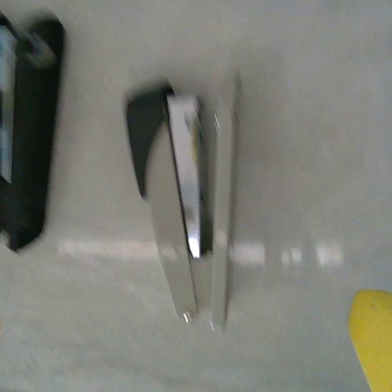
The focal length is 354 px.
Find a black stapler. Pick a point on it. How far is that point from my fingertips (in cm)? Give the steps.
Where the fingertips would meet: at (171, 310), depth ≈ 9.3 cm
Black stapler: at (13, 150), depth ≈ 22.4 cm
Forward = object depth − fingertip depth = 22.4 − 9.3 = 13.1 cm
Right of the fingertips ≈ -9.8 cm
Down from the fingertips ≈ -5.3 cm
Total distance = √(forward² + right² + down²) = √(13.1² + (-9.8)² + (-5.3)²) = 17.2 cm
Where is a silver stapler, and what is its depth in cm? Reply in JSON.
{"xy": [183, 195], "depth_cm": 21.2}
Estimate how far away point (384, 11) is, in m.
0.18
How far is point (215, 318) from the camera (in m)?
0.22
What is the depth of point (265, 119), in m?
0.21
